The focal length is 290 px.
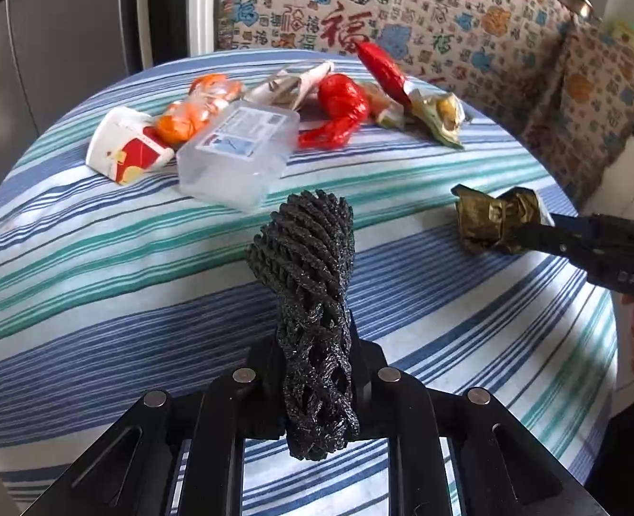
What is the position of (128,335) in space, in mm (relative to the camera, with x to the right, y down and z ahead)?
(-95, 40, 123)

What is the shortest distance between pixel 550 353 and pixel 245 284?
0.681 feet

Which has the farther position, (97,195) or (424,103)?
(424,103)

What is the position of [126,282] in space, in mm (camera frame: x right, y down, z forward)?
(-107, 15, 140)

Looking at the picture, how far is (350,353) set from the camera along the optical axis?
0.290ft

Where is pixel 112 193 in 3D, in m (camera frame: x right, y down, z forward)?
(-0.150, -0.046, 0.174)

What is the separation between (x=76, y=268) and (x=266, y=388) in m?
0.149

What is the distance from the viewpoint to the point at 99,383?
10.6cm

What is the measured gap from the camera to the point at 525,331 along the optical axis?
0.157 meters

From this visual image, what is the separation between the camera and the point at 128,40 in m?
0.427

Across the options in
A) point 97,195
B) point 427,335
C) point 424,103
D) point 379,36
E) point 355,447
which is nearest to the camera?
point 355,447

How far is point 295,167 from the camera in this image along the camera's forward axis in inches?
8.44

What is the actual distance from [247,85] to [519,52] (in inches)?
30.85

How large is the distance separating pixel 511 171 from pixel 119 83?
530 millimetres

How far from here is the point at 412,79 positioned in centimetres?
40.9

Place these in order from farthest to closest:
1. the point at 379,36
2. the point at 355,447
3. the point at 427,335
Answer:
the point at 379,36
the point at 427,335
the point at 355,447

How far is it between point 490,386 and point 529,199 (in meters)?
0.132

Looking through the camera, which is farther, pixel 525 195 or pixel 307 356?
pixel 525 195

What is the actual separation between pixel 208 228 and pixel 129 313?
0.070 metres

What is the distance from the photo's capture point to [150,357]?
0.120 metres

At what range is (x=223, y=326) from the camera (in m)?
0.137

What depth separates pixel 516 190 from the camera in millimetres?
175

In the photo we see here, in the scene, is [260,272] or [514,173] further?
[514,173]
